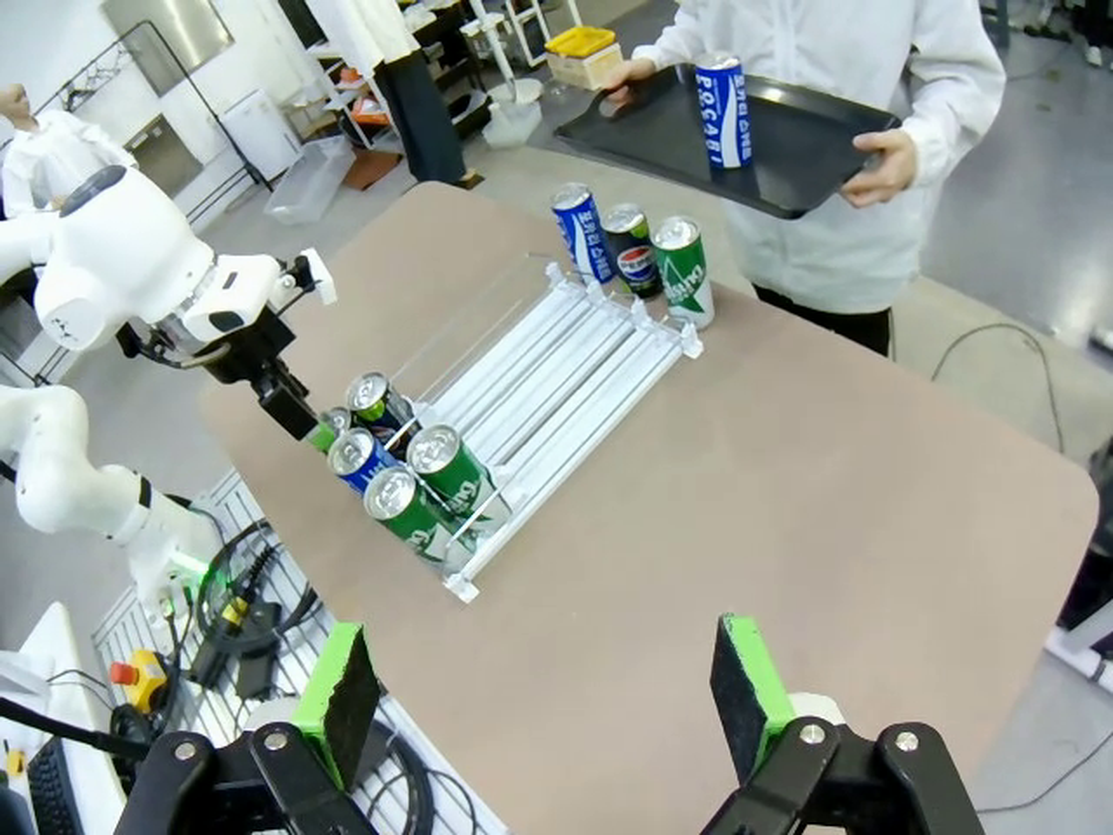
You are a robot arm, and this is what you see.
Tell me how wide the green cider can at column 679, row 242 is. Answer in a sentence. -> Edge to edge, the green cider can at column 679, row 242 spans 4.9 cm.
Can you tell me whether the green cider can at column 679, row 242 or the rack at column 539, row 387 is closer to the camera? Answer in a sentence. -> The nearer to the camera, of the green cider can at column 679, row 242 and the rack at column 539, row 387, is the green cider can.
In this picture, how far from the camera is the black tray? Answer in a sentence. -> The camera is separated from the black tray by 61.1 cm.
